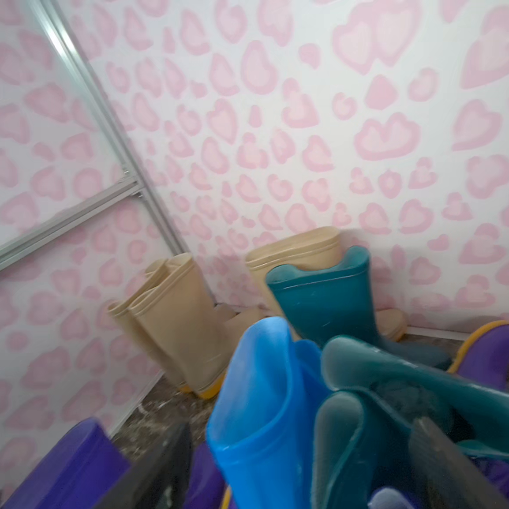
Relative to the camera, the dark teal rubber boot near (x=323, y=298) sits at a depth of 17.0 inches.
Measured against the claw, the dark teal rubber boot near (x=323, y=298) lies right.
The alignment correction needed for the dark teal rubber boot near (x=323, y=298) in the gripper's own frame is 1.3 inches to the right and 5.7 inches down.
